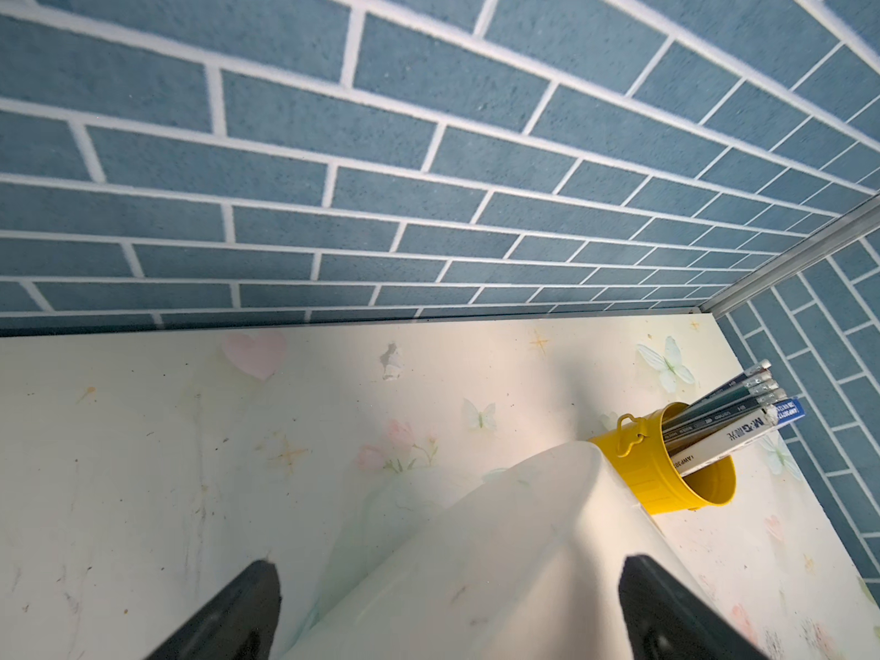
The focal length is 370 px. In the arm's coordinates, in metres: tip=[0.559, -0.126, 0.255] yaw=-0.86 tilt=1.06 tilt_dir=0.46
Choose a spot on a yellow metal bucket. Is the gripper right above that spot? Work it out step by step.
Yellow metal bucket: pixel (672, 480)
Going straight down, the gripper lands at: (323, 580)
Error right in the image ≈ 0.280 m
Error up in the image ≈ 0.072 m
Image right, in the arm's axes = (cos(yaw), sin(yaw)) = (cos(-0.86), sin(-0.86)) = (0.652, -0.758)
Image up, in the arm's axes = (-sin(yaw), cos(yaw)) = (0.758, 0.652)
Move = error right * image right + error up * image up = 0.280 * (0.652, -0.758) + 0.072 * (0.758, 0.652) = (0.237, -0.165) m
Goal = tip + move = (0.559, -0.126) + (0.237, -0.165) = (0.796, -0.291) m
Length of the move = sqrt(0.237^2 + (-0.165)^2) = 0.289 m
Lined up (within 0.02 m)? 0.289 >= 0.02, so no
